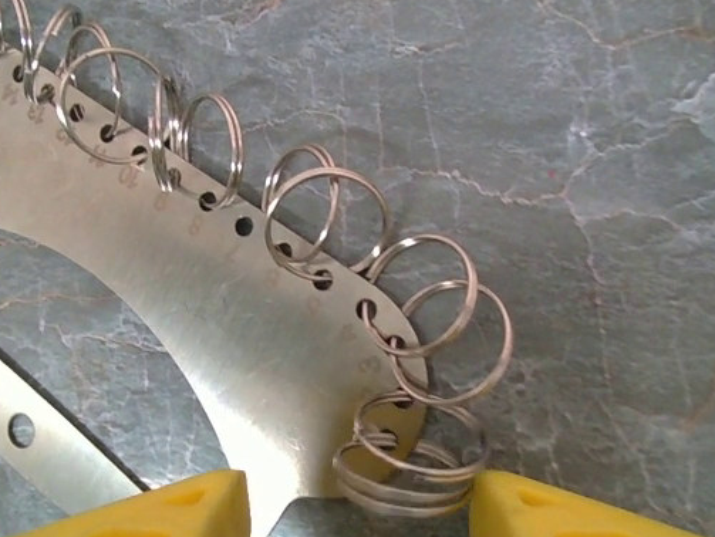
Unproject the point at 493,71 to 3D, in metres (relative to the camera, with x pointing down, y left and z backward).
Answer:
(-0.036, -0.025, -0.102)

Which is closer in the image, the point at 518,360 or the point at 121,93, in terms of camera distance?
the point at 518,360

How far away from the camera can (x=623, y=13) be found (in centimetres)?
9.6

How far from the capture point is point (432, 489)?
0.10 metres

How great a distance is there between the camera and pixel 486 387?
0.10 meters

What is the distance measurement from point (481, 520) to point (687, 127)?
0.07 meters

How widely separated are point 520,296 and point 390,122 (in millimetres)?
41

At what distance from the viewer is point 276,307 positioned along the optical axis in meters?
0.11

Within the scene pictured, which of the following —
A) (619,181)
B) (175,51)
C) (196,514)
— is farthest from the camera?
(175,51)

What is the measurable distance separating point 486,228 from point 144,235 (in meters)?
0.07

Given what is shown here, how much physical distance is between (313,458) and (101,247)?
0.216 ft

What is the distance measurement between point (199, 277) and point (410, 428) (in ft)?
0.17

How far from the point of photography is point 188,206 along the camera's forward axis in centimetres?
11.8

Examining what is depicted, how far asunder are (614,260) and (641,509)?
42 mm

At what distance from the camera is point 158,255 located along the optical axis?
119 mm

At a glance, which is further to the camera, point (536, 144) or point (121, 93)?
point (121, 93)

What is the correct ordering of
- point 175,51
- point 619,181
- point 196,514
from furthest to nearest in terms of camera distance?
point 175,51, point 619,181, point 196,514

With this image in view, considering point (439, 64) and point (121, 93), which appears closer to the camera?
point (439, 64)

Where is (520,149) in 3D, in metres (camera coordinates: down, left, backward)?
(-0.021, -0.029, -0.100)

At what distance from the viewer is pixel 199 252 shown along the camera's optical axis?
11.6 centimetres

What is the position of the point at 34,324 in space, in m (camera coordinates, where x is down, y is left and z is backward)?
(0.013, 0.076, -0.129)

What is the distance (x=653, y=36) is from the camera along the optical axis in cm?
9.5

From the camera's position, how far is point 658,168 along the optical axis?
0.305 ft
